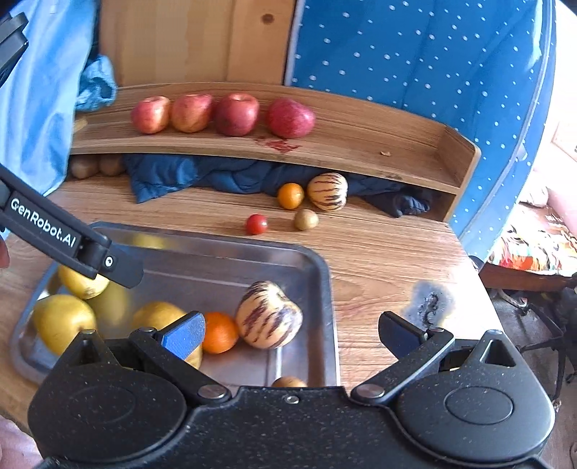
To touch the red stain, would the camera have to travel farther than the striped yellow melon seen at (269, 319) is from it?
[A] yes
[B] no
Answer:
[A] yes
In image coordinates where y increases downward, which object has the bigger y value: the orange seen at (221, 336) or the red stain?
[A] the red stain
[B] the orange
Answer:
[B] the orange
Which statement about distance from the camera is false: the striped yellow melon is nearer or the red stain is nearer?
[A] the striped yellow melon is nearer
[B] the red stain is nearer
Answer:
[B] the red stain is nearer
